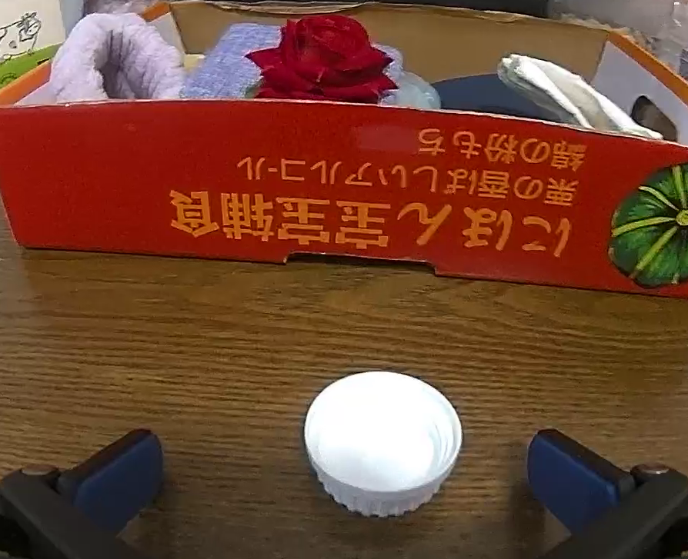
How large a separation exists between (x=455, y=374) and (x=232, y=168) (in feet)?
0.348

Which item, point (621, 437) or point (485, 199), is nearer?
point (621, 437)

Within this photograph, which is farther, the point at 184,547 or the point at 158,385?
the point at 158,385

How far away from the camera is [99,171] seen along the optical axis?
207 millimetres

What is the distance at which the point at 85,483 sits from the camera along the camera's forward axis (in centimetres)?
9.8

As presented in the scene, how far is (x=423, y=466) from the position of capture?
0.139 m

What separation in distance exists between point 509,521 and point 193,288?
143 mm

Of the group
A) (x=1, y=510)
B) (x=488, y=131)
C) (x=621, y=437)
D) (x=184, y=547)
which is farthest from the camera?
(x=488, y=131)

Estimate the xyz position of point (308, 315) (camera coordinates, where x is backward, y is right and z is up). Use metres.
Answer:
(-0.207, -0.013, -0.013)

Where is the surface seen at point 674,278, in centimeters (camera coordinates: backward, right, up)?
(-21.2, 13.8, 0.1)

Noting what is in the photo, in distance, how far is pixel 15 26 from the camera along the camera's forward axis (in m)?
0.351

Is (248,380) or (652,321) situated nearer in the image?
(248,380)

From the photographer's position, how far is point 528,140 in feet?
0.602

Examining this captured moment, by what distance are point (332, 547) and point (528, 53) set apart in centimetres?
35.4

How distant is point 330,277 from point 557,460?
0.124 m

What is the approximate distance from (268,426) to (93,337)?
0.078m

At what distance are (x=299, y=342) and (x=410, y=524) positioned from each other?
77 millimetres

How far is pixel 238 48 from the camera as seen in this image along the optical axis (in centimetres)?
26.8

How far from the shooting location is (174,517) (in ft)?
0.461

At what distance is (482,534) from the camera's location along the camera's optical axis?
138mm

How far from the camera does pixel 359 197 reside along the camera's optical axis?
0.205m

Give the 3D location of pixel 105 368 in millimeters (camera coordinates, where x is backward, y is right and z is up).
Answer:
(-183, -82, -30)

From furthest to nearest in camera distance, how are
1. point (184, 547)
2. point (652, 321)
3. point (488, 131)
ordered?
point (652, 321)
point (488, 131)
point (184, 547)
